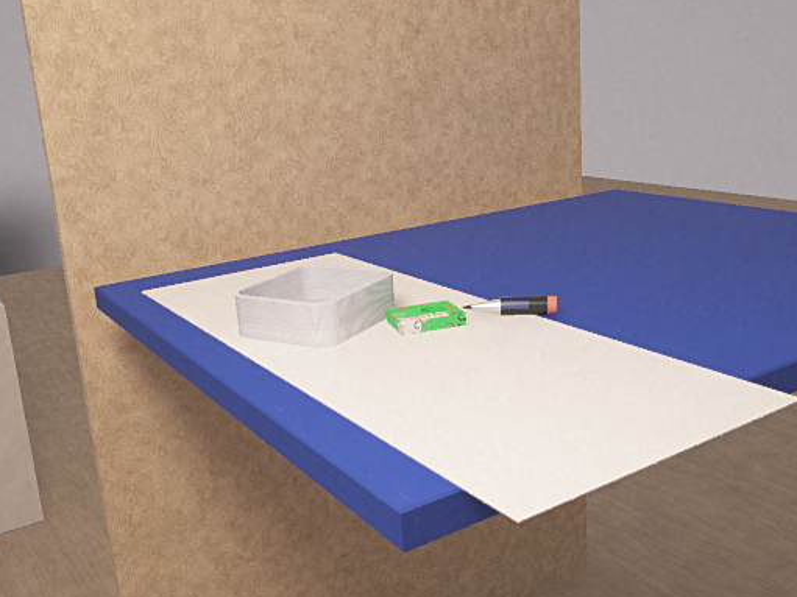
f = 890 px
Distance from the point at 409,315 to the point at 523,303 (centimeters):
11.0
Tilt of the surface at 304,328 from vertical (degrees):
0
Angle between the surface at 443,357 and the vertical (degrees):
90
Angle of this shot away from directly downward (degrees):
74
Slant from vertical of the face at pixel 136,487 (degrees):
0
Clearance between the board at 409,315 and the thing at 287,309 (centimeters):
0.6
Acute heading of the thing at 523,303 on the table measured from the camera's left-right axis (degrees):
8
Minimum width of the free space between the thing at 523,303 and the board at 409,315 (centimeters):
0.8
